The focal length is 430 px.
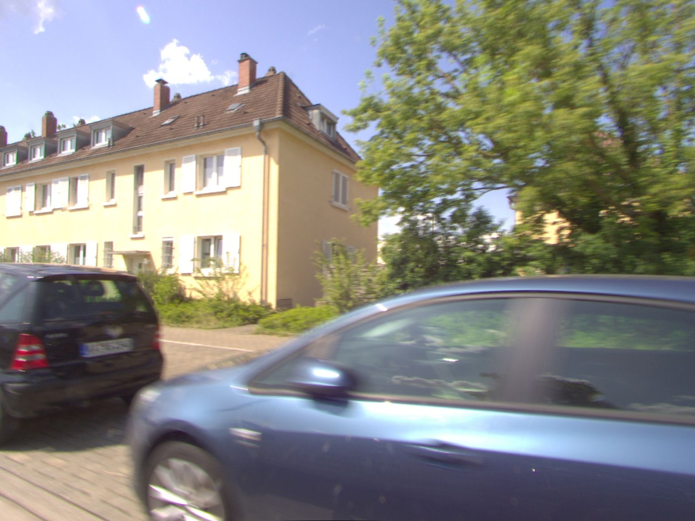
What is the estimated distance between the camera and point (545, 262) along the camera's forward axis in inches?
376

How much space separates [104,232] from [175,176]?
464 centimetres

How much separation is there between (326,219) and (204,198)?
15.3 ft

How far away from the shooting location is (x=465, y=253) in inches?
415

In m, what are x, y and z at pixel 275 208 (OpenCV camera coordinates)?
(-2.38, -1.65, 13.94)

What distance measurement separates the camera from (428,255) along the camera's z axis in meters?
11.4

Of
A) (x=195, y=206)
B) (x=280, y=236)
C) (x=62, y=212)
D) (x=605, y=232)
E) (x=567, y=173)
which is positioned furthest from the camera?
(x=62, y=212)

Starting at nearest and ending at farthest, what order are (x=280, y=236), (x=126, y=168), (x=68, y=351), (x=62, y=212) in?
(x=68, y=351) < (x=280, y=236) < (x=126, y=168) < (x=62, y=212)

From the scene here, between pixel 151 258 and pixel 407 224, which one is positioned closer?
pixel 407 224

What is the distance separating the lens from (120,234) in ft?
56.5

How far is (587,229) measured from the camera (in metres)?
11.2

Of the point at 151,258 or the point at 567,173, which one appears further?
the point at 151,258

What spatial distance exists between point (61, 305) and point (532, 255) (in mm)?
9064

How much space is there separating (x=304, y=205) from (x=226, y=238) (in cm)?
298

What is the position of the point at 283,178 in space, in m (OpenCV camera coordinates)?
(-2.15, -2.65, 14.21)

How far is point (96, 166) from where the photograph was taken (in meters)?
18.2

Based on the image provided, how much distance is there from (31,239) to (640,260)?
24.1 metres

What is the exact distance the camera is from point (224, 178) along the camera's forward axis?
15.1 metres

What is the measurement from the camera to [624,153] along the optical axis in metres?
9.37

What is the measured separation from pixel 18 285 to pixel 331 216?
45.1 ft

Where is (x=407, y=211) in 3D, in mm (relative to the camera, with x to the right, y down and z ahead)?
(1807, -1431, 13014)

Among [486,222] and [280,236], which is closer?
[486,222]

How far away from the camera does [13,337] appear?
3.50 meters
